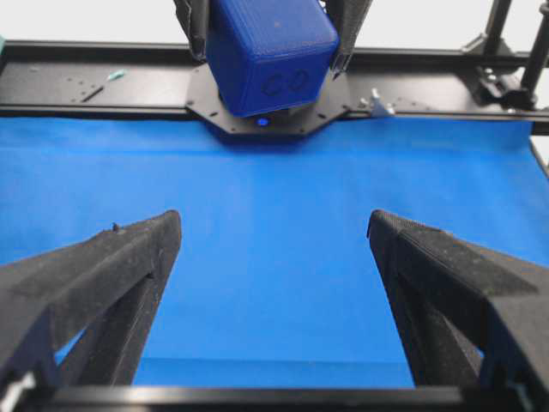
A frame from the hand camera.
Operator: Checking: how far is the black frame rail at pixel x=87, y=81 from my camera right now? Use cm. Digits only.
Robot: 73.2
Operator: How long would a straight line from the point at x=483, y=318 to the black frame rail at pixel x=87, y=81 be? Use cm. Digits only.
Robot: 72.1
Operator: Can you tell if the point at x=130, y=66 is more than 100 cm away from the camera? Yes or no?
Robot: no
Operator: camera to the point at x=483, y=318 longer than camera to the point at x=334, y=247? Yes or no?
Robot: no
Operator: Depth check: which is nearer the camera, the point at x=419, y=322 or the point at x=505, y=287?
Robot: point at x=505, y=287
